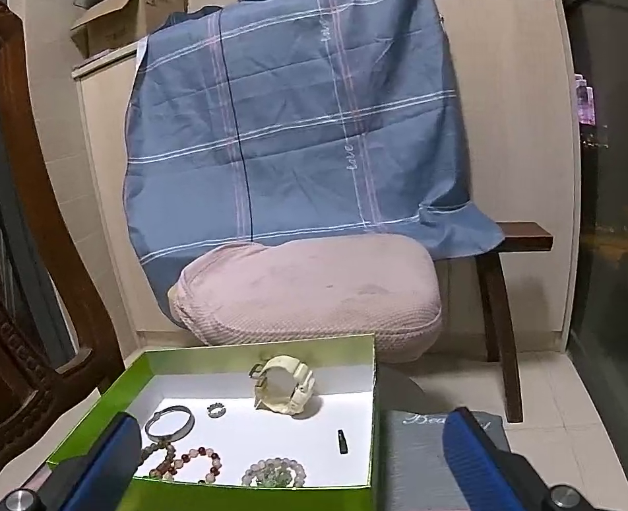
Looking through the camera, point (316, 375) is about 41.7 centimeters away.
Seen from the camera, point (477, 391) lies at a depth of 102.0 centimeters.
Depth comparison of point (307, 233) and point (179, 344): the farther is point (179, 344).
